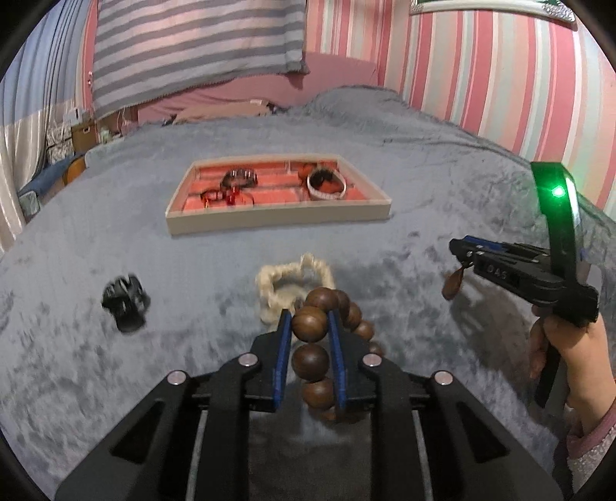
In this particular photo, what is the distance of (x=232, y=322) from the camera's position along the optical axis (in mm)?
194

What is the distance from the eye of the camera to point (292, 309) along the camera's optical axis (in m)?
0.18

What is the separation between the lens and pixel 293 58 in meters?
1.28

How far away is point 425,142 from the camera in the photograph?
2.162ft

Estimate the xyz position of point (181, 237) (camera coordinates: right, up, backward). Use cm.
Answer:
(-17.2, 2.0, -28.7)

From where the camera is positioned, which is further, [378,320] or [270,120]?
[270,120]

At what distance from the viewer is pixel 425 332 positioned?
0.20m

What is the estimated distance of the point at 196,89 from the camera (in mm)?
1298

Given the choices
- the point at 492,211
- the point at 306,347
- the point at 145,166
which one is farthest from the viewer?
the point at 145,166

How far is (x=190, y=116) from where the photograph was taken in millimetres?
1220

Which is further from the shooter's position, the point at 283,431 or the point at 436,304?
the point at 436,304

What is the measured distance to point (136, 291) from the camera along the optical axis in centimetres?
17.8

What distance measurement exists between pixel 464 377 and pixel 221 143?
2.773 feet

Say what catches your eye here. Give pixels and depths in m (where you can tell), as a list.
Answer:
- brown bead (453, 283): 0.226 m
- cream scrunchie (285, 281): 0.240 m
- cream jewelry tray (277, 221): 0.316 m
- wooden bead bracelet (310, 323)

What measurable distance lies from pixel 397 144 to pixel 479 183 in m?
0.37

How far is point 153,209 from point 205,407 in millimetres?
394

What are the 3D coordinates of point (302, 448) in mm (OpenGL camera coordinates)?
(-4, -130, -118)

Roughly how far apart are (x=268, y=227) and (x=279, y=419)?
241 millimetres
